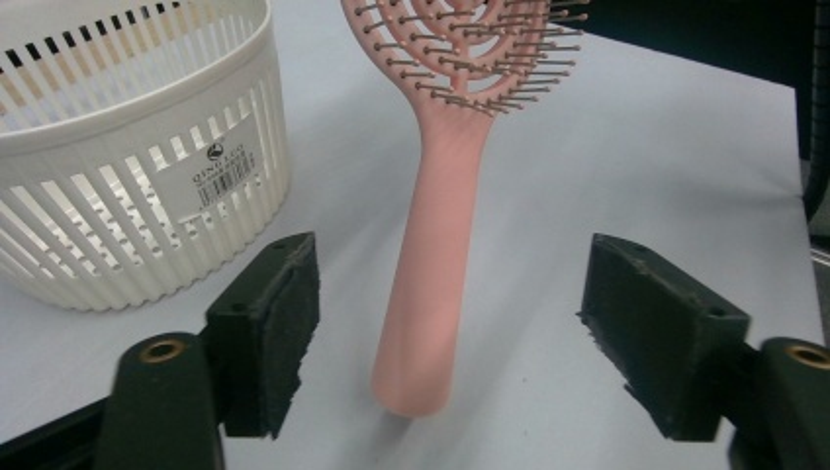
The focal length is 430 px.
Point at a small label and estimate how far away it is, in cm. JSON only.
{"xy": [202, 177], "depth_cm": 17.1}
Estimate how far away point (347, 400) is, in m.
0.182
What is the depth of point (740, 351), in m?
0.068
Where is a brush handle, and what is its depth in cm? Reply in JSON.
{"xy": [415, 347], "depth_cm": 14.9}
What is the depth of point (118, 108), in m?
0.132
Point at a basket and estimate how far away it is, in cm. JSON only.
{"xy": [145, 161], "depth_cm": 14.9}
